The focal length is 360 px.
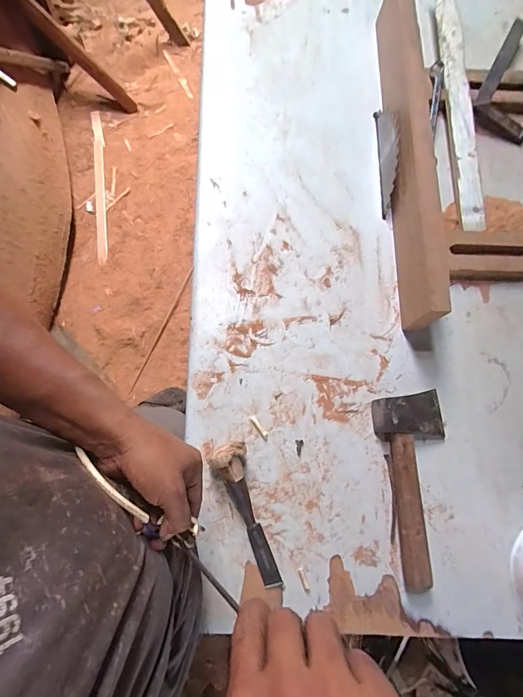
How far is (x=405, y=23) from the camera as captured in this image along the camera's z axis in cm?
65.0

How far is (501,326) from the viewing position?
24.91 inches

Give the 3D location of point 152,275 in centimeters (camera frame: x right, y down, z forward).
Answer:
(-44.3, -27.8, 140.5)

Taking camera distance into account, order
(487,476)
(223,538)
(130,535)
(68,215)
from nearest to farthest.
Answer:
1. (130,535)
2. (223,538)
3. (487,476)
4. (68,215)

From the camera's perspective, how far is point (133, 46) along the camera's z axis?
1.742 meters

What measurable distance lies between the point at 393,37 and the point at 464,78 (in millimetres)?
145

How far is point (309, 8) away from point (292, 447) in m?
0.833

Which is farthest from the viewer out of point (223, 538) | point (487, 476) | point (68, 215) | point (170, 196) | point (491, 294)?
point (170, 196)

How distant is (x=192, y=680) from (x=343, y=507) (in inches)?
37.31

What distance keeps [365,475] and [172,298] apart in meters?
1.037

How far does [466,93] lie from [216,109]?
44.2cm

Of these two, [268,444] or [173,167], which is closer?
[268,444]

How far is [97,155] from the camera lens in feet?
4.892

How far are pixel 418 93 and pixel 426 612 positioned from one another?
78.7 centimetres

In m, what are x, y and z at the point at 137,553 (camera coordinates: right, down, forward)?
(-0.108, 0.178, 0.293)

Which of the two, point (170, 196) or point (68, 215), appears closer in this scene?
point (68, 215)

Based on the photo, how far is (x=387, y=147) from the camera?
25.58 inches

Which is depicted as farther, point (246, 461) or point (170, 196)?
point (170, 196)

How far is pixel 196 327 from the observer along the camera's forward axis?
0.589 meters

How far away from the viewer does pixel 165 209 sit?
1484 mm

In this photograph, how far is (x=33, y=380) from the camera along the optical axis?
0.299 meters

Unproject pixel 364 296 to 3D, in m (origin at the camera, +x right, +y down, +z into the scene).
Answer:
(0.164, -0.082, 0.627)

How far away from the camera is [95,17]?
1844 millimetres
